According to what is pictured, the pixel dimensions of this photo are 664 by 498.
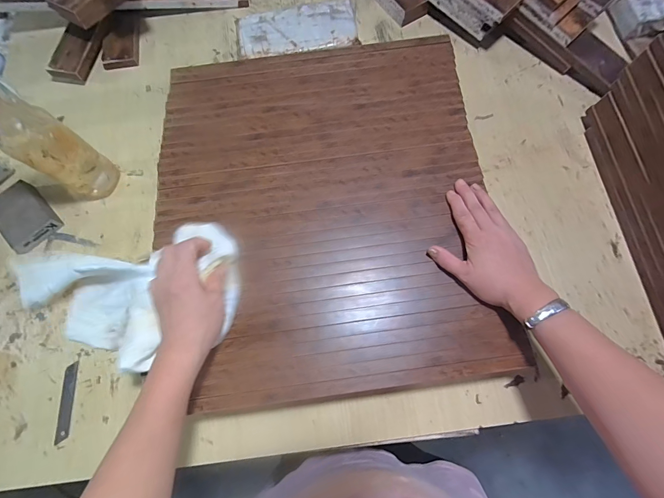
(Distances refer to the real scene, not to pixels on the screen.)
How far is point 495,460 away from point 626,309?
109.7 centimetres

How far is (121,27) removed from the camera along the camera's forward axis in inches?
23.87

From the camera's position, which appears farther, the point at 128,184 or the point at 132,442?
the point at 128,184

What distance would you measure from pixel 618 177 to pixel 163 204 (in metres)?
0.68

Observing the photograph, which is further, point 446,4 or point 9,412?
point 446,4

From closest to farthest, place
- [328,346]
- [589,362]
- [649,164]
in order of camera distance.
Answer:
[589,362] < [328,346] < [649,164]

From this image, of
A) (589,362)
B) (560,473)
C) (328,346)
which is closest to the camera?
(589,362)

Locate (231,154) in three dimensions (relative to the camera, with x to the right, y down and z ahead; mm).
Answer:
(-151, -141, 471)

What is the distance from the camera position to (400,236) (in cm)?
42.8

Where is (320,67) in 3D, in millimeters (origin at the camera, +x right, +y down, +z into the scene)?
(-20, -294, 517)

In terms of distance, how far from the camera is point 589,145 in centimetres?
53.9

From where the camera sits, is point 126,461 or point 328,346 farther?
point 328,346

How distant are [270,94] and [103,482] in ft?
1.66

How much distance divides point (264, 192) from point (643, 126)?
539 mm

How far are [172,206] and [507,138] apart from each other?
0.55 metres

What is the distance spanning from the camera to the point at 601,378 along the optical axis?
28.8 cm

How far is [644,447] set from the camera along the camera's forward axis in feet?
0.84

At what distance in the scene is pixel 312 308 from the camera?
40.3cm

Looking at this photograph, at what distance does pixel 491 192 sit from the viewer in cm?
52.5

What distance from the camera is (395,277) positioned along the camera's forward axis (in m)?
0.42

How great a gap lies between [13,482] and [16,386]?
0.12 metres

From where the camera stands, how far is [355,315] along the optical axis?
1.322 ft

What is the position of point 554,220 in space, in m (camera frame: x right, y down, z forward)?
(0.346, -0.044, 0.499)
